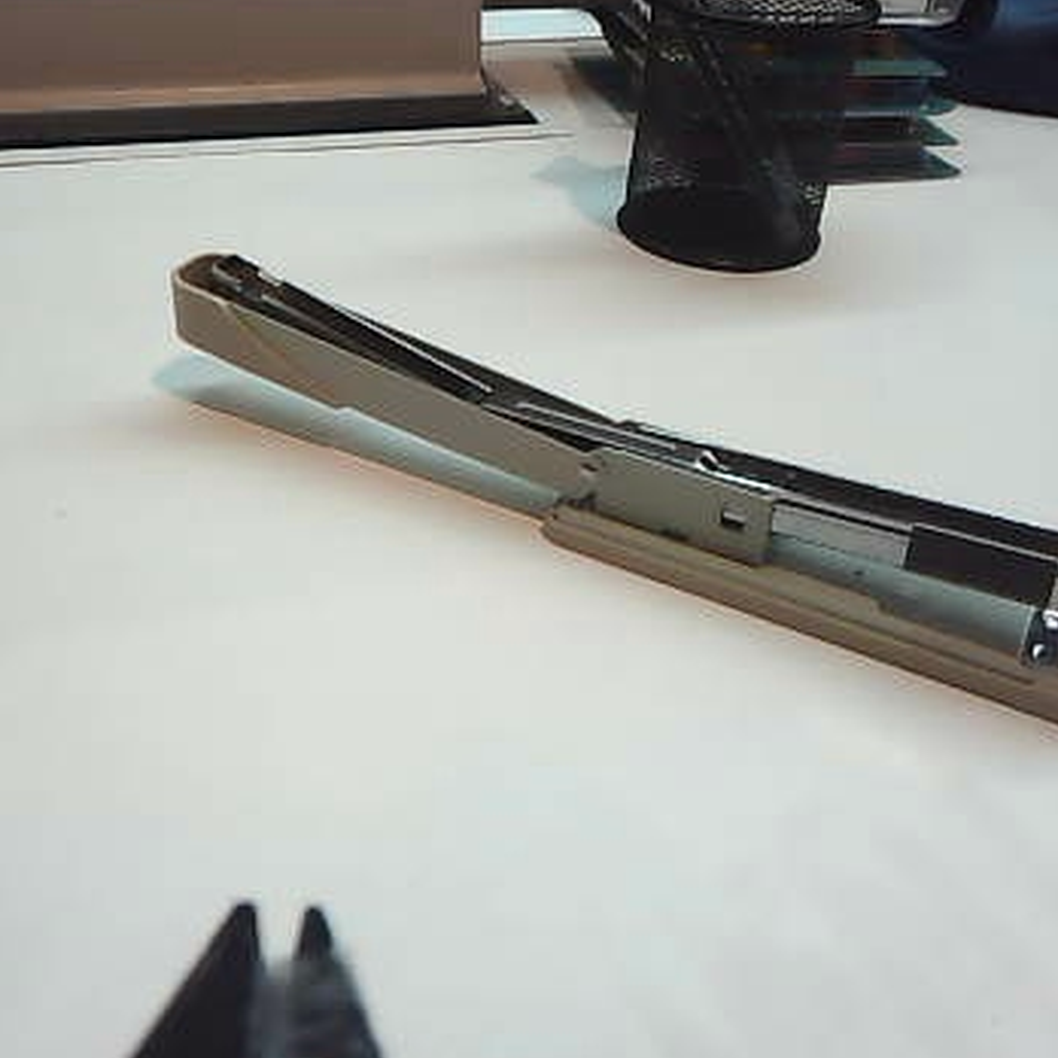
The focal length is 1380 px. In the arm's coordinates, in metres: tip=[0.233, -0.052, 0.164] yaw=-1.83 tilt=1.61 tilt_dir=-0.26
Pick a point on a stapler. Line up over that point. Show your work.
Stapler: pixel (685, 509)
Going straight down, the gripper lands: below the picture
Error right in the picture ~ 0.081 m
Error up in the picture ~ 0.248 m
Picture right, in the arm's axes = (cos(yaw), sin(yaw)) = (cos(-1.83), sin(-1.83)) = (-0.256, -0.967)
Picture up, in the arm's axes = (-sin(yaw), cos(yaw)) = (0.967, -0.256)
Move = error right * picture right + error up * picture up = 0.081 * (-0.256, -0.967) + 0.248 * (0.967, -0.256) = (0.219, -0.142) m
Goal = tip + move = (0.233, -0.052) + (0.219, -0.142) = (0.452, -0.194) m
Distance to move = sqrt(0.219**2 + (-0.142)**2) = 0.261 m
Already lined up (within 0.02 m)? 0.261 >= 0.02, so no
